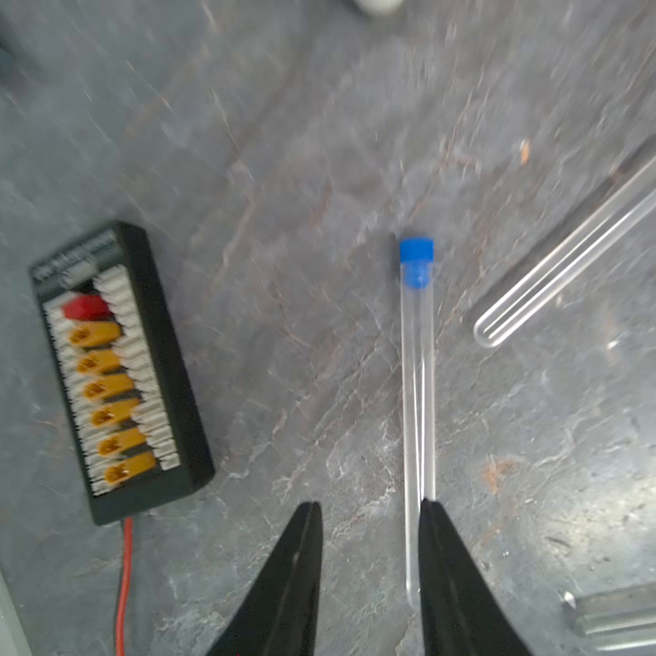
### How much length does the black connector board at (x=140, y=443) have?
Estimated 14.0cm.

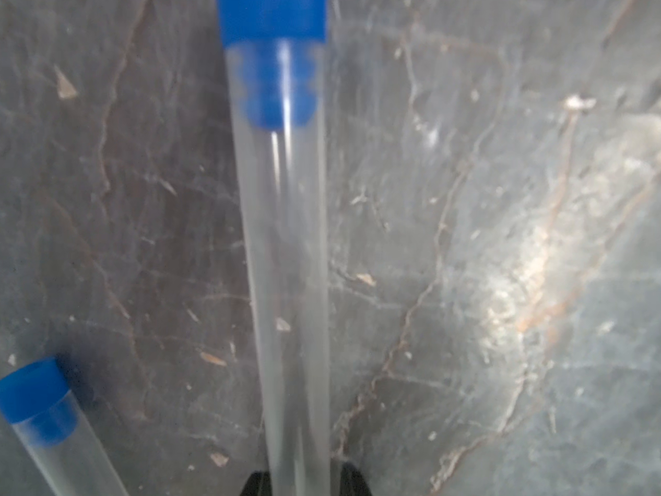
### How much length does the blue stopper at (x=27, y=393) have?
Estimated 2.2cm.

